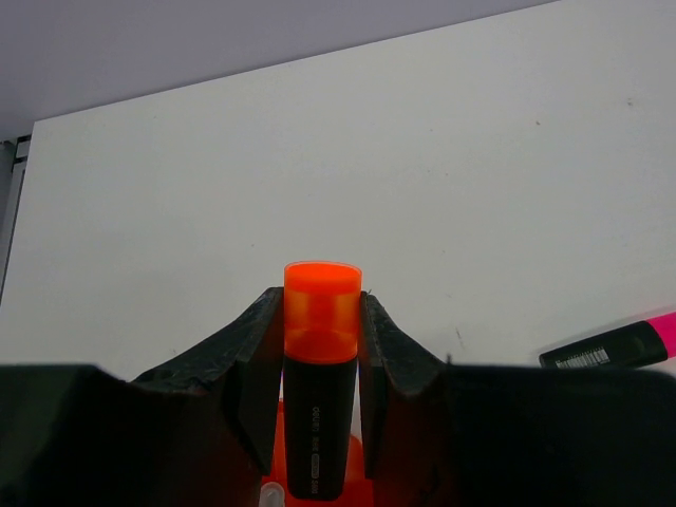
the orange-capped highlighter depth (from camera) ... 13 cm
